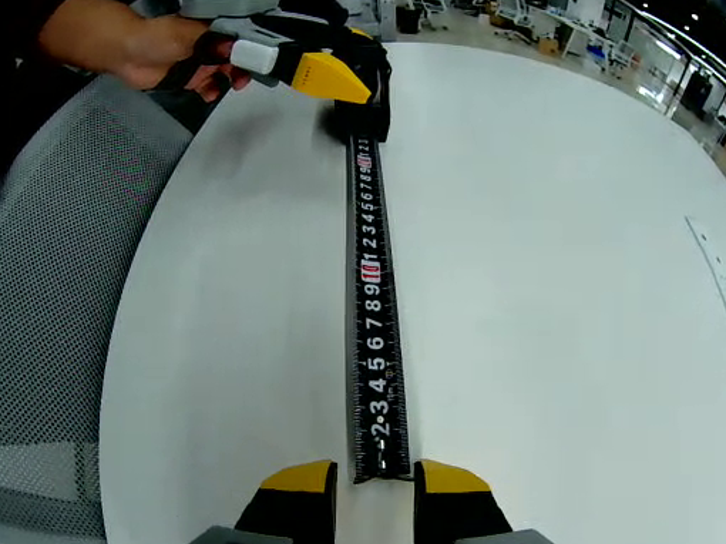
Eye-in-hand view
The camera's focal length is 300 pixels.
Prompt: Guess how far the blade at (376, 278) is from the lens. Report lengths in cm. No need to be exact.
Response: 16 centimetres

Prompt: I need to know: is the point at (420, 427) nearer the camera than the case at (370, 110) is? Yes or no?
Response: Yes

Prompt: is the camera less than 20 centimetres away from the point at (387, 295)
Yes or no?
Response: Yes

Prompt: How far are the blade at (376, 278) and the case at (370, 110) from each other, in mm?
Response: 152 millimetres

